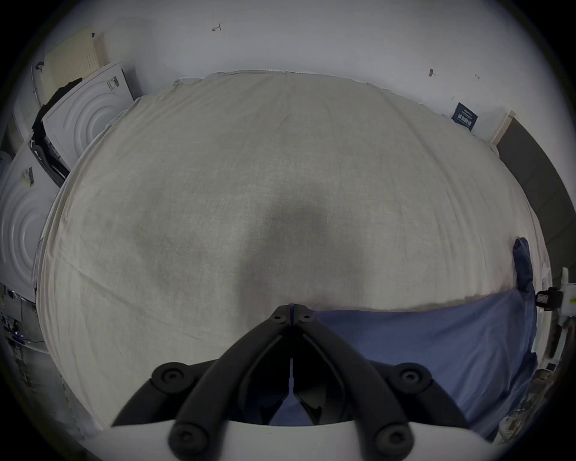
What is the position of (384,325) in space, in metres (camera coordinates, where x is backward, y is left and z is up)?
(-0.119, -0.084, -0.083)

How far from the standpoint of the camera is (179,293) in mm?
119

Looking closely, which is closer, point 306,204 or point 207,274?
point 207,274

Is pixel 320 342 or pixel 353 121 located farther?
pixel 353 121

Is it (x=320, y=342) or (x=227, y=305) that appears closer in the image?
(x=320, y=342)

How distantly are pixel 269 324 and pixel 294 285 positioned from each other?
1.85 inches

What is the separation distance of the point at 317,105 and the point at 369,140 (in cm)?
13.4

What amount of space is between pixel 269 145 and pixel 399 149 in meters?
0.202

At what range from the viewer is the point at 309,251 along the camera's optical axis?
5.40 inches

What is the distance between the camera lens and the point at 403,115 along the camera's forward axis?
29.6 centimetres

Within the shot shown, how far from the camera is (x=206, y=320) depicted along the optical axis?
112mm

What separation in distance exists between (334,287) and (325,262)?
0.069ft

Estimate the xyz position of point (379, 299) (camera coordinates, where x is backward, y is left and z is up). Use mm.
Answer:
(-120, -74, -56)

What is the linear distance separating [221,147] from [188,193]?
0.264ft

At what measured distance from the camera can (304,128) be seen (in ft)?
0.718

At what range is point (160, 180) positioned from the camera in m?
0.174

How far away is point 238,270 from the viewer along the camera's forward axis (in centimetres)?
13.0

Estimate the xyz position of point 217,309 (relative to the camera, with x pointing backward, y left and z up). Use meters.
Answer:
(-0.116, 0.054, -0.061)

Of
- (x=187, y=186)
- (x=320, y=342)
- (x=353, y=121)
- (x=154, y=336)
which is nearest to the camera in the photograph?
(x=320, y=342)

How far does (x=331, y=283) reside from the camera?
0.126 meters

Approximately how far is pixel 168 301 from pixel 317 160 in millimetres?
210

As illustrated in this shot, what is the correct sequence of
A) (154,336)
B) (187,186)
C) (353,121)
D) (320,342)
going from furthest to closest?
(353,121) > (187,186) > (154,336) > (320,342)

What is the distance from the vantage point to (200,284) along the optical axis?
124 mm
